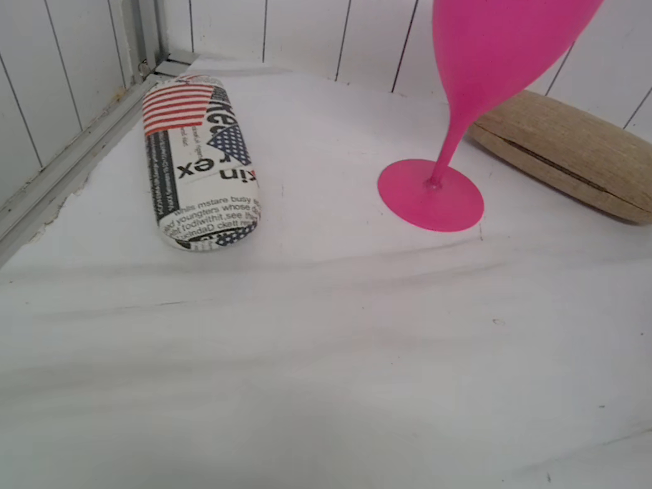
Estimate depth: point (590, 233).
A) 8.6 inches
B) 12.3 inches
B)

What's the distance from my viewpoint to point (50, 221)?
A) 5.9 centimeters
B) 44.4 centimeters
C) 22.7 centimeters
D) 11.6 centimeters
C)

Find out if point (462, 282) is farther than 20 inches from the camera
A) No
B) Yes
A)

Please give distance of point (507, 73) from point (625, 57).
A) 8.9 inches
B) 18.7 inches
A)

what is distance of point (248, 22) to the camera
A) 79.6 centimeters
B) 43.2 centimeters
B)

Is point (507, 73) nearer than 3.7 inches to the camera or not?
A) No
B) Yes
A)

